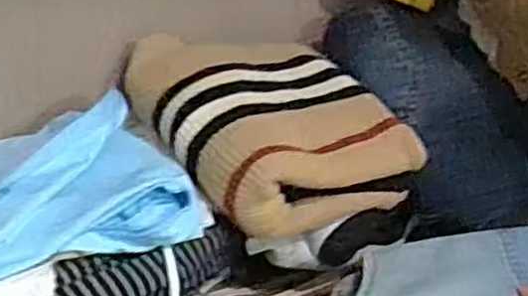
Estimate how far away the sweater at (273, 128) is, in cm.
63.3
